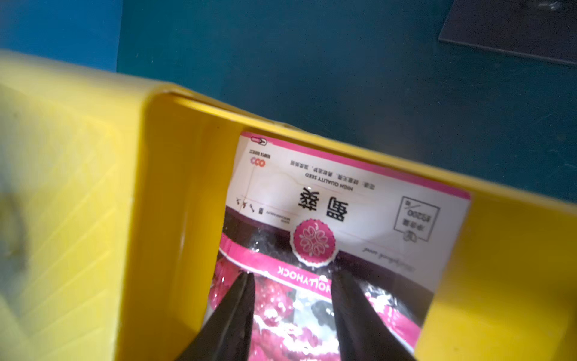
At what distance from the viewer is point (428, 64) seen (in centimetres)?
21.1

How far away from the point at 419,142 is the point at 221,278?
0.22m

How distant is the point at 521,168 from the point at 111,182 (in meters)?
0.30

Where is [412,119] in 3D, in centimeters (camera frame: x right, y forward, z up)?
(13.5, 21.9, 5.3)

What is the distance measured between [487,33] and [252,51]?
26.5 cm

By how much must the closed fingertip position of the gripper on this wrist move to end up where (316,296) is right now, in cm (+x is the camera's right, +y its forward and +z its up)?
(0.9, 0.1, -0.3)

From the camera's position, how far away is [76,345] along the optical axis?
93 millimetres

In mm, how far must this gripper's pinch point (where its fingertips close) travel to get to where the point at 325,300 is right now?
13

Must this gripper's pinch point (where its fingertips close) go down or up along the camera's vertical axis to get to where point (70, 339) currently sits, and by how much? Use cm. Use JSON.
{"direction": "down", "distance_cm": 2.2}

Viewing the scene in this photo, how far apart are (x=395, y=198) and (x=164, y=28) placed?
466 millimetres

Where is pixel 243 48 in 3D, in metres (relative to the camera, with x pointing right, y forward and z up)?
(-0.066, 0.301, 0.172)

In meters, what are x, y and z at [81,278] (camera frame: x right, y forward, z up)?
(-0.089, 0.087, -0.043)

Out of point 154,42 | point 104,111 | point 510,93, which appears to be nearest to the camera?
point 104,111

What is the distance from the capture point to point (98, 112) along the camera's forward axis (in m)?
0.07

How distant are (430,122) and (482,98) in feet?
0.15

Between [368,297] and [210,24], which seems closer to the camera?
[368,297]

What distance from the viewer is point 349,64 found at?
0.24 metres

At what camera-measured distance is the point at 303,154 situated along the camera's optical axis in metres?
0.10

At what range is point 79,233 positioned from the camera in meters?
0.08

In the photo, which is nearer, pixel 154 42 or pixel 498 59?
pixel 498 59

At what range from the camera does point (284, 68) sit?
0.28 m

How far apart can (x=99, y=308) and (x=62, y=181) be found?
0.05 m

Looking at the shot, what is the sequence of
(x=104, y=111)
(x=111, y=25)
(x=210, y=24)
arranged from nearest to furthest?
1. (x=104, y=111)
2. (x=210, y=24)
3. (x=111, y=25)

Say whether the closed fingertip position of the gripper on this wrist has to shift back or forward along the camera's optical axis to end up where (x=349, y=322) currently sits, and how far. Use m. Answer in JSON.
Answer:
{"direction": "back", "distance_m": 0.021}

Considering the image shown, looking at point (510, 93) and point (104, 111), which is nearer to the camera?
point (104, 111)

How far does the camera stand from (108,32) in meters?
0.41

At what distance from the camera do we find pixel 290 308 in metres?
0.10
